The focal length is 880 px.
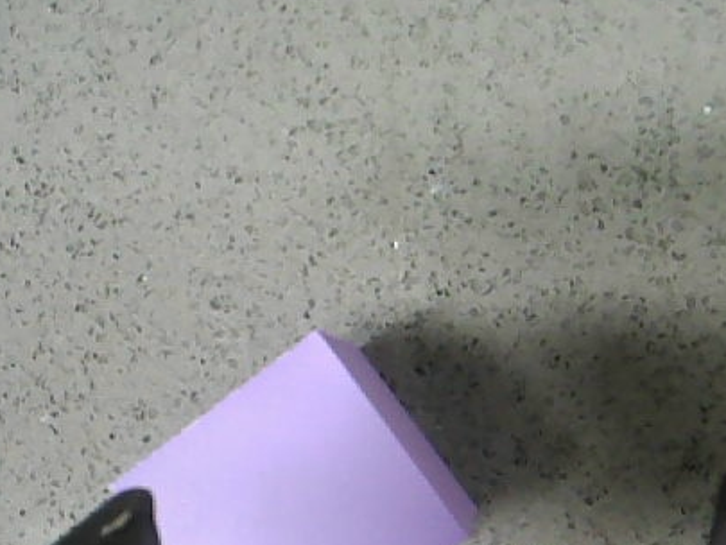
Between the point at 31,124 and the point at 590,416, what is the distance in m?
0.20

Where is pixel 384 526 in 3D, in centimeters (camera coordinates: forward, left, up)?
(19.6, -0.5, -5.7)

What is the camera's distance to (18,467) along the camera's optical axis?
276 millimetres

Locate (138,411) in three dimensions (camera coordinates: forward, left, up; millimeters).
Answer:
(273, 67, -42)

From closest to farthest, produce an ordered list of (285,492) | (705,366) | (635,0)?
(285,492) < (705,366) < (635,0)

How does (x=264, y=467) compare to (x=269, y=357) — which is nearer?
(x=264, y=467)

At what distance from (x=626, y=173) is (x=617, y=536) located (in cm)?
10.6

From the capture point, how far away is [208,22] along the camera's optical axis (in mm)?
289

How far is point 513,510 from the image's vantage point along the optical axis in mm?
250

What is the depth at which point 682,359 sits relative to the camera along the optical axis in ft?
0.82

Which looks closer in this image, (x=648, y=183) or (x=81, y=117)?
(x=648, y=183)

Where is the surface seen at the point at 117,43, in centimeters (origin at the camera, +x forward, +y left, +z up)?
(29.3, 7.8, 7.2)

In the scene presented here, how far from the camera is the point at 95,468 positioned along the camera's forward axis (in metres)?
0.27

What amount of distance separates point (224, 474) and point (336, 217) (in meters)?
0.10

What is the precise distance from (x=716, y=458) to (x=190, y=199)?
175mm

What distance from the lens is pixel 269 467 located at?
0.20 m

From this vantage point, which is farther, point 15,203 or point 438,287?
point 15,203

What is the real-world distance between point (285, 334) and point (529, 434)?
0.08m

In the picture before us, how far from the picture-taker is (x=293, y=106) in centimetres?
28.1

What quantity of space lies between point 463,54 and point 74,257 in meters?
0.14

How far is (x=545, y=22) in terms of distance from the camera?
0.27 metres

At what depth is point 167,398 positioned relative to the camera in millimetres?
272

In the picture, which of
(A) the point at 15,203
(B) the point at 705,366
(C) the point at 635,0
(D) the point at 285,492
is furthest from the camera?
(A) the point at 15,203
